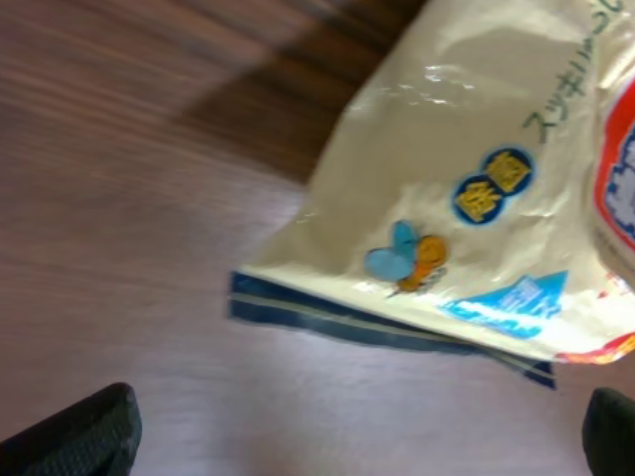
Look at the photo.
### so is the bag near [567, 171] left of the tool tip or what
No

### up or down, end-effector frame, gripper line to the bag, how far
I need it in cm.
Up: 4.2 cm

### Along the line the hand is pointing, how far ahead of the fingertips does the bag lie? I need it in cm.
3.2 cm

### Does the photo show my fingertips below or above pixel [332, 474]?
Above

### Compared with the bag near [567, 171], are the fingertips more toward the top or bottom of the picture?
Bottom

